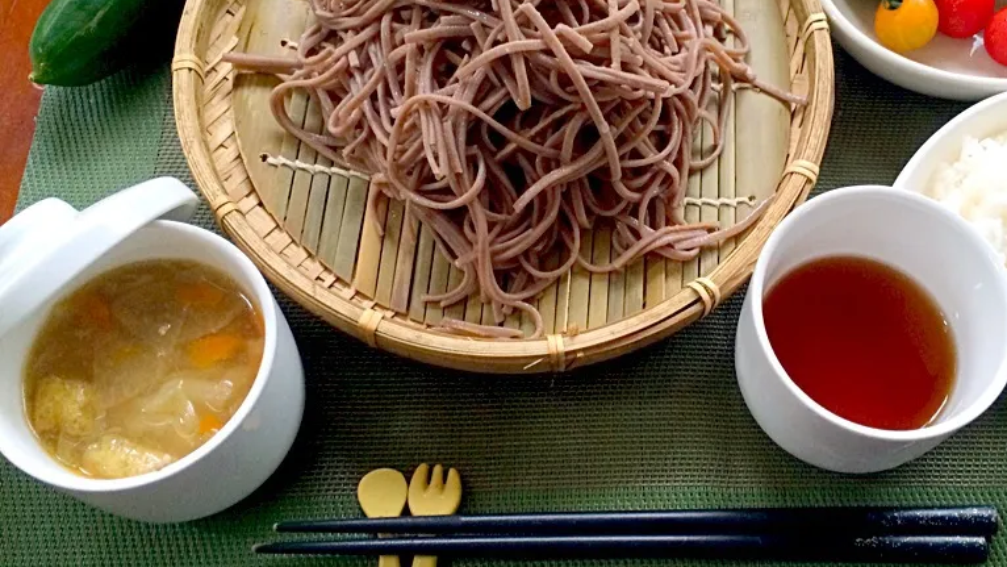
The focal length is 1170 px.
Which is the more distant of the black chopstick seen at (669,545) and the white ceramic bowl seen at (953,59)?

white ceramic bowl

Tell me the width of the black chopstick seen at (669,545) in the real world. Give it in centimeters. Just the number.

0.6

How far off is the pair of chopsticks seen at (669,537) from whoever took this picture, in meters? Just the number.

0.357

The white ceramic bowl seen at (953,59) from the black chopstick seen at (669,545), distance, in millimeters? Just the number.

212

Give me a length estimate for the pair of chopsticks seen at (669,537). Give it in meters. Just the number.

0.227

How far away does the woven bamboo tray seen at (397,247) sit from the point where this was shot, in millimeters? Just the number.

373

